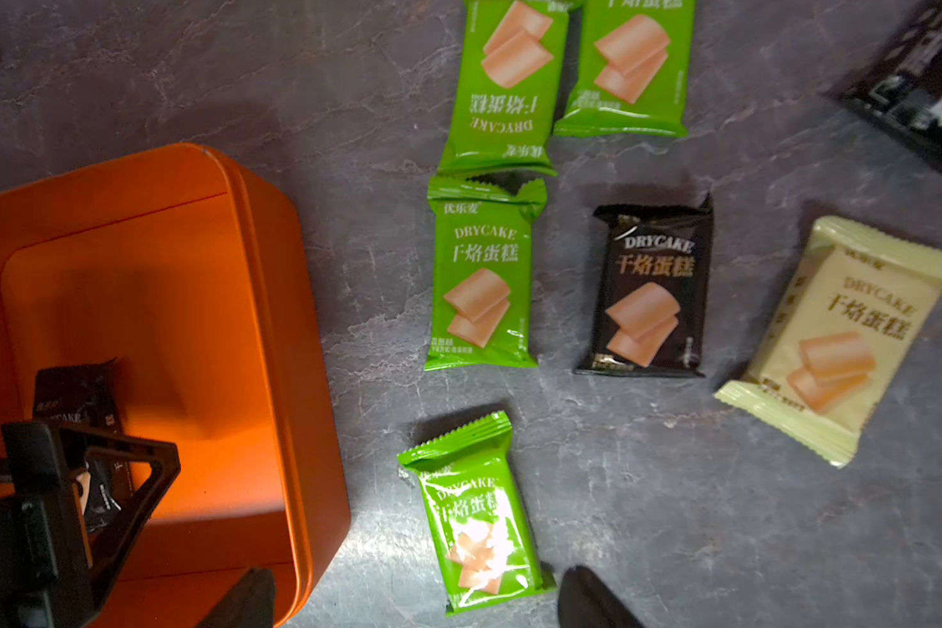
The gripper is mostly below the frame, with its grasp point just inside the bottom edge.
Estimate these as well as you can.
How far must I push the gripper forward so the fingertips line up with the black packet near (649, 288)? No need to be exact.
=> 111 millimetres
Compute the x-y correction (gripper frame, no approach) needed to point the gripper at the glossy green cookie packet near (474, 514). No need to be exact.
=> 28 millimetres to the right; 64 millimetres down
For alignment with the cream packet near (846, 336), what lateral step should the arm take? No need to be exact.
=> 174 millimetres to the right
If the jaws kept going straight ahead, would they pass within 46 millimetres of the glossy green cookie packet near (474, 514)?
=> no
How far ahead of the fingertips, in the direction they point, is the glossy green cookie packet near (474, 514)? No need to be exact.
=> 85 millimetres
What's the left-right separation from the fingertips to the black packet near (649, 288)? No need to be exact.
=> 99 millimetres to the right
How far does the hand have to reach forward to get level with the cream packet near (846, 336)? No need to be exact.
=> 95 millimetres
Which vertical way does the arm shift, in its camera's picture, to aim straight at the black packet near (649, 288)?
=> up
